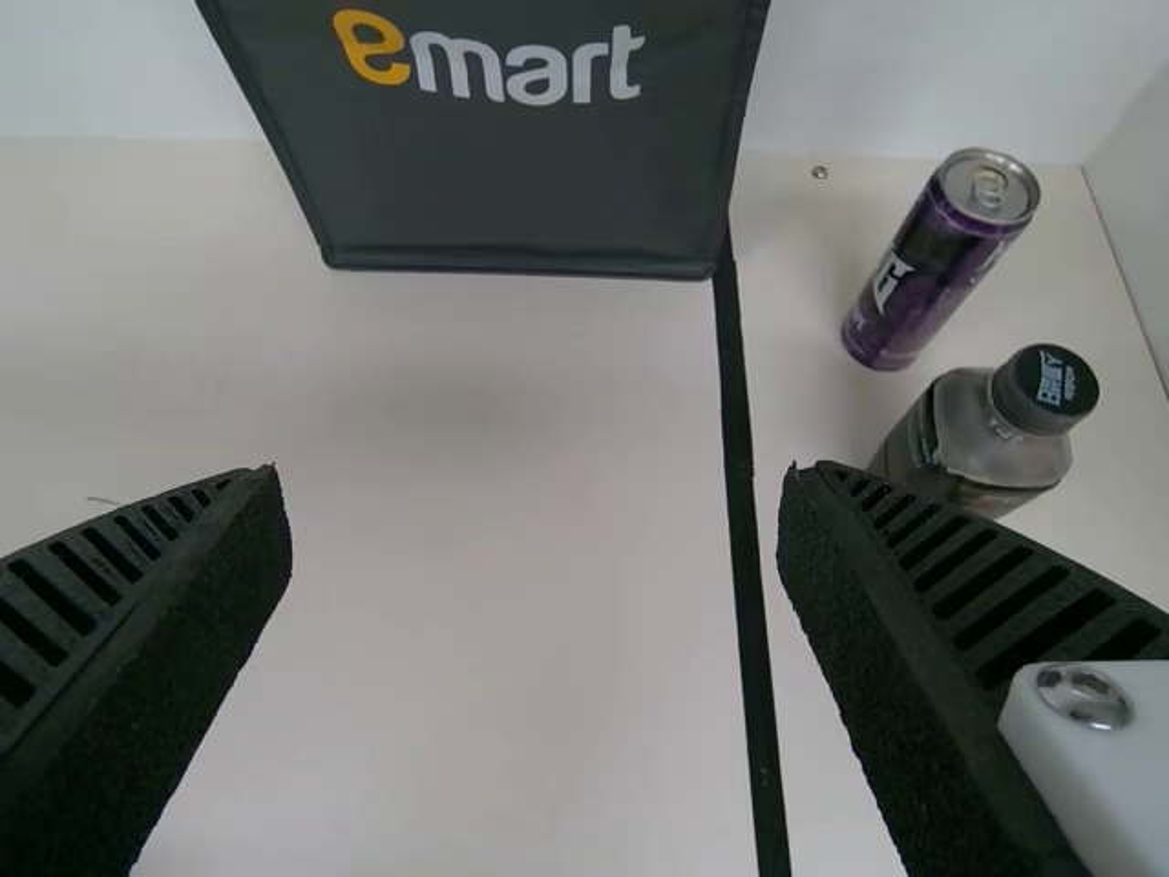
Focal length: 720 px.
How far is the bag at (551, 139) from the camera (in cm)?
42.8
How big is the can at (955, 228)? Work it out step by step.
Physical size ≈ 15.6 cm
Opposite edges: (849, 353), (1014, 160)
Apparent size = sqrt((1014 - 849)^2 + (353 - 160)^2) = 254 px
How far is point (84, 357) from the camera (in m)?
0.50
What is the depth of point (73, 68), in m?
0.53
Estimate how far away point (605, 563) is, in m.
0.44
